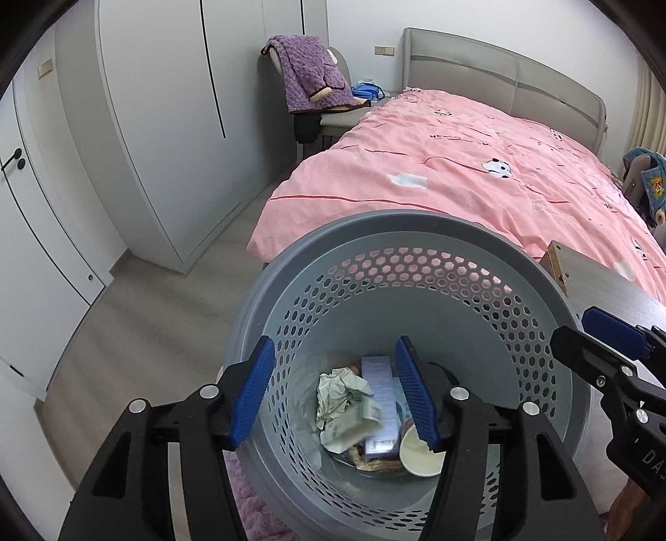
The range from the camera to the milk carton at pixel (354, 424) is 10.4 in.
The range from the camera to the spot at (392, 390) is 12.8 in.
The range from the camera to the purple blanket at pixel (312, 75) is 36.1 in.
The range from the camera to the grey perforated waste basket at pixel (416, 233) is 8.8 in.
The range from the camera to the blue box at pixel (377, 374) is 13.5 in.
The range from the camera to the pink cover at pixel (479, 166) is 20.1 in.
